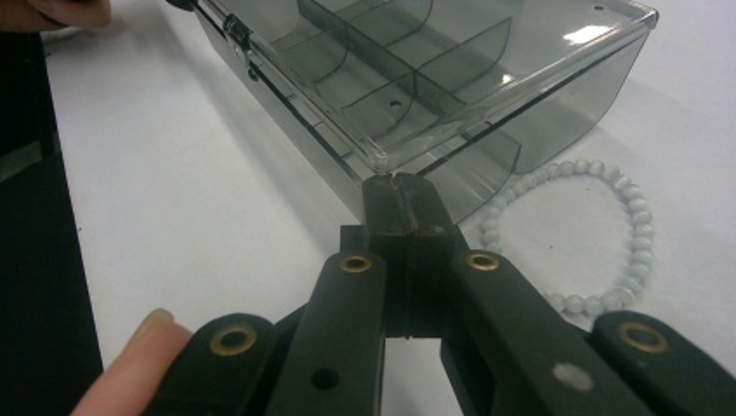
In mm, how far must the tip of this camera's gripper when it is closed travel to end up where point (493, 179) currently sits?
55

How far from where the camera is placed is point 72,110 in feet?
0.762

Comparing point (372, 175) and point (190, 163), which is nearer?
point (372, 175)

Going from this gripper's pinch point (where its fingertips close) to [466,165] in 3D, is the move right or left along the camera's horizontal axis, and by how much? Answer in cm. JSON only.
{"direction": "right", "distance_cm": 2.4}

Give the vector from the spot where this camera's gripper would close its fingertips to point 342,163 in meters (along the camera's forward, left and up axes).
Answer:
(0.001, 0.016, 0.020)

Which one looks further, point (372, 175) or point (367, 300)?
point (372, 175)

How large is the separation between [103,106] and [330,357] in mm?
252

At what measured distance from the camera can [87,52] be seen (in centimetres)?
27.3

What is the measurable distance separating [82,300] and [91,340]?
22mm

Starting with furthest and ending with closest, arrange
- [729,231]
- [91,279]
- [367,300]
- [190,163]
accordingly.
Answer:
[190,163]
[91,279]
[729,231]
[367,300]

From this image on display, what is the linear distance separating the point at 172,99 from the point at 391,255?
20.4cm

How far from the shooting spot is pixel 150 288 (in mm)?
150

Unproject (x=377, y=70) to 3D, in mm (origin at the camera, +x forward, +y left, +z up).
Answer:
(205, -6, 75)

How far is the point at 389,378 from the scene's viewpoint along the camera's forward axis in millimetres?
119

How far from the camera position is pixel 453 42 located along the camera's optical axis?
0.687 feet

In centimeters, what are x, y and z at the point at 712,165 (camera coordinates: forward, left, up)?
(15.0, -13.8, 1.7)

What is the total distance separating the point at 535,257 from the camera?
0.449ft

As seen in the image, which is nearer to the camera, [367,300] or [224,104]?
[367,300]

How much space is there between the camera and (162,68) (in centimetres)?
24.7

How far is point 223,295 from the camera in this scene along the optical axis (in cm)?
14.4

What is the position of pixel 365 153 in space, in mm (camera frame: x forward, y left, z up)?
(100, 0, 14)

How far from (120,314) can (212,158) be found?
0.082 metres

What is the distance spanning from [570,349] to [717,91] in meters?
0.196

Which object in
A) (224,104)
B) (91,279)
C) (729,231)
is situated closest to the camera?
(729,231)

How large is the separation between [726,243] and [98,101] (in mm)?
322

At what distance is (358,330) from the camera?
2.24 inches

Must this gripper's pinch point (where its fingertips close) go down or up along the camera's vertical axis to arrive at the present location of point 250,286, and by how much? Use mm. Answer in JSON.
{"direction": "down", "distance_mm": 24}
